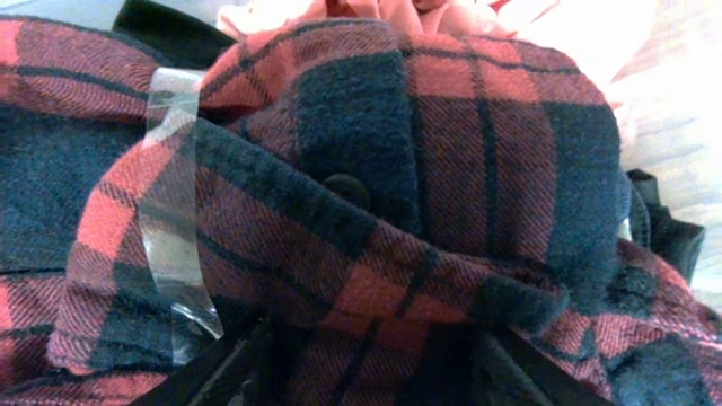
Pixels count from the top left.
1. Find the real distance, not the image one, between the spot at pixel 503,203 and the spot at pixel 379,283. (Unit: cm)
3.3 cm
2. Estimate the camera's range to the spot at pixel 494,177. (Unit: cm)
8.1 cm
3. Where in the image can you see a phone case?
No phone case in view, so I can't say.
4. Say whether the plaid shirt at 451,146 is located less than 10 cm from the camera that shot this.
yes
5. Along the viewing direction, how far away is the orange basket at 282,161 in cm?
I can't see the orange basket here.
